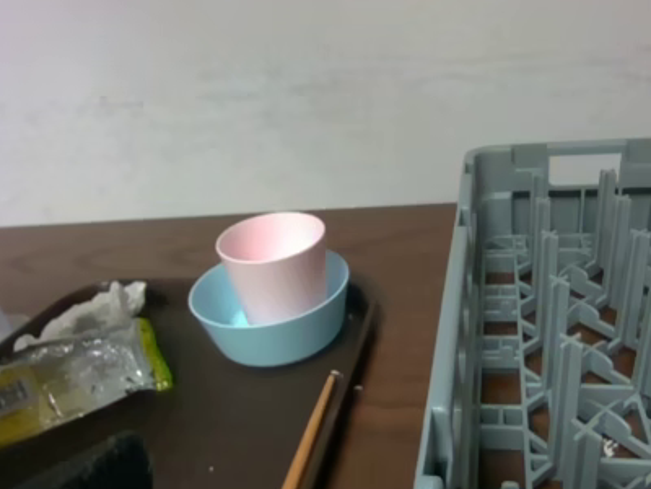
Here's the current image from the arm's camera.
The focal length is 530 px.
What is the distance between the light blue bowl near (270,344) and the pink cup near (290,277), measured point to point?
0.049 m
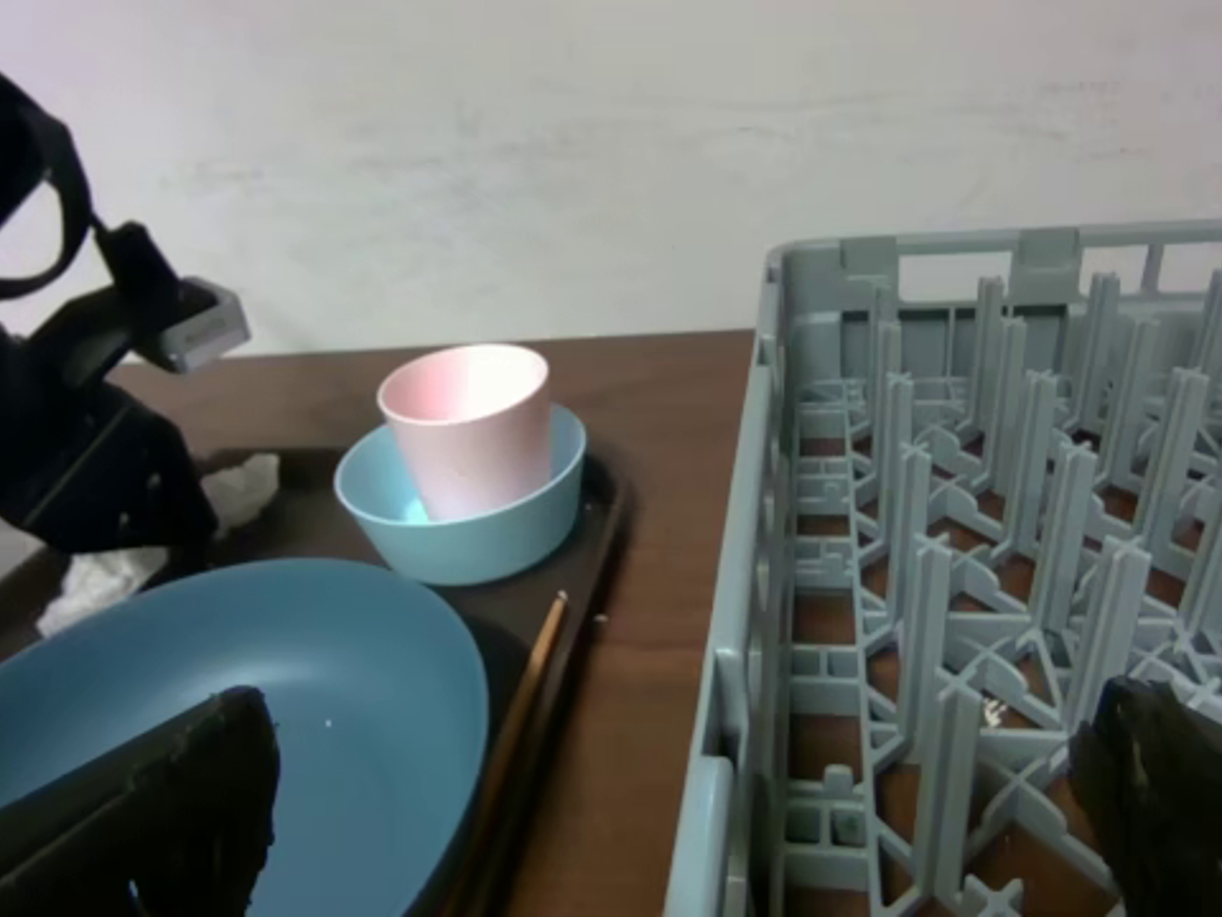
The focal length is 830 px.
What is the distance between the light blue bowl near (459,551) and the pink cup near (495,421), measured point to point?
0.061 m
